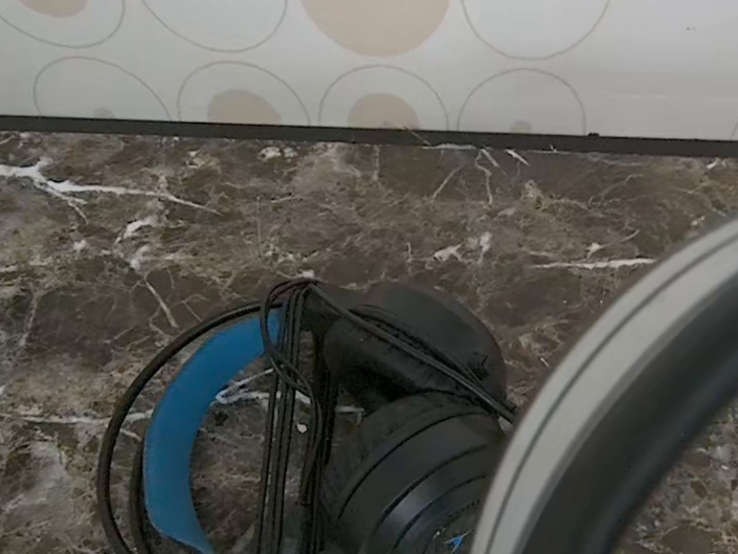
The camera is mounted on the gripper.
The distance from the camera to point 118,62 is 23in.
Seen from the camera, point 120,363 lies at a depth of 18in.
The real-world distance between point 44,16 and point 708,69 is approximately 19in.
Seen from the camera, of point 708,69 and point 372,390 the further one is point 708,69.
The distance between the lens and point 44,16 is 22in.
Looking through the camera, point 211,300 is about 19in away.
The depth of point 65,377 is 18in.
